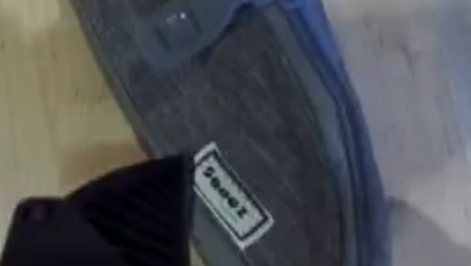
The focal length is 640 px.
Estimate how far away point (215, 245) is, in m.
0.256
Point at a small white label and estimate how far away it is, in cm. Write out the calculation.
Position in the image: (239, 212)
Edge pixels: (196, 156), (259, 238)
Apparent size = sqrt((259 - 196)^2 + (238 - 156)^2) = 103 px
Physical size: about 3.9 cm
Distance = focal length * physical size / apparent size = 640 * 3.9 / 103 = 24.2 cm
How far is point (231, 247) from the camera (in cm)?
25.0
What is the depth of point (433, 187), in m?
0.286
